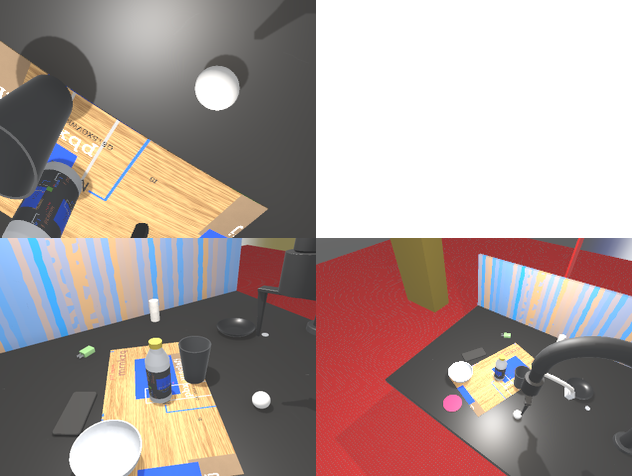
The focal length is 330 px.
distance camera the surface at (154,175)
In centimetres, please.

About 37.9 cm

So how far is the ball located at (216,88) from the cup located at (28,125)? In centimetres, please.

About 16.0 cm

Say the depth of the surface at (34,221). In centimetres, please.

About 31.8 cm

